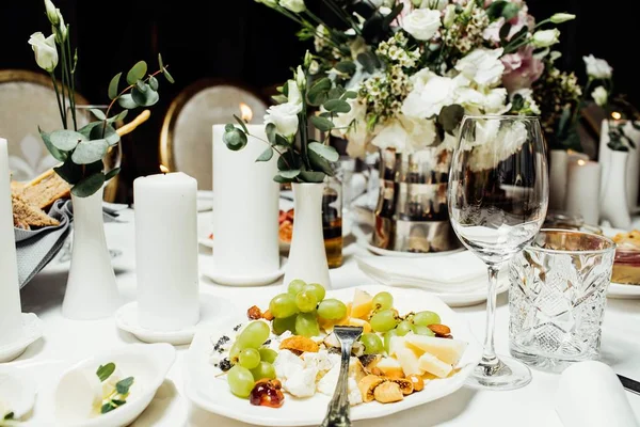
Is pixel (538, 171) less than 15 inches away from where the picture was taken? Format: JSON
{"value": false}
Which is the far one, pixel (255, 268) or the crystal tumbler? Format: JSON
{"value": "pixel (255, 268)"}
Find the depth of the round white plate seen at (172, 336). Measure in inches. Format: JSON
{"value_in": 35.3}
Tell me how far it is between the folded white napkin seen at (428, 271) and the white pillar candle seen at (166, 251). Measure in inches. Format: JSON
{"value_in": 11.0}
For this image, determine the depth of the narrow white vase seen at (90, 265). Measure in inches. Format: JSON
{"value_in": 38.0}
Say how far the crystal tumbler seen at (559, 298) is from the narrow white vase seen at (90, 265). Measure in inches. Format: JSON
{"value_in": 17.1}
